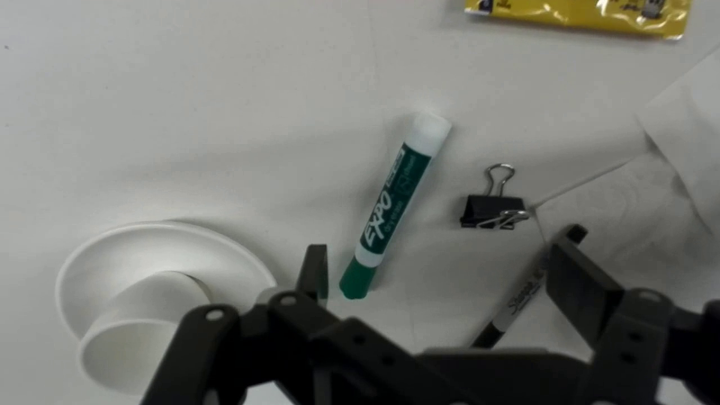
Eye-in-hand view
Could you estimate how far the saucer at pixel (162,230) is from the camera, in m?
0.211 meters
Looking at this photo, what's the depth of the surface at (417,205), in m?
0.236 meters
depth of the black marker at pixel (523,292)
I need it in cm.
28.0 centimeters
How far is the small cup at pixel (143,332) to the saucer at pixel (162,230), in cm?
5.7 centimeters
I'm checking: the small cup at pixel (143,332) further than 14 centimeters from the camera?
Yes
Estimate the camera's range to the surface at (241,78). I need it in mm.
191 millimeters
